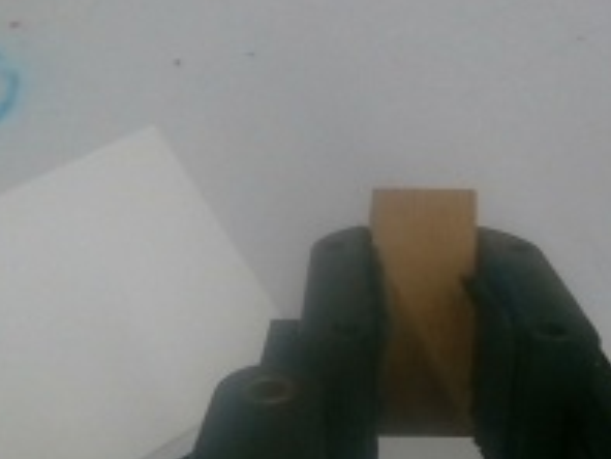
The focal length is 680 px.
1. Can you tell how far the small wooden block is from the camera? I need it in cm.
10
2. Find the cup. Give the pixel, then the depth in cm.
Can't see any cup.
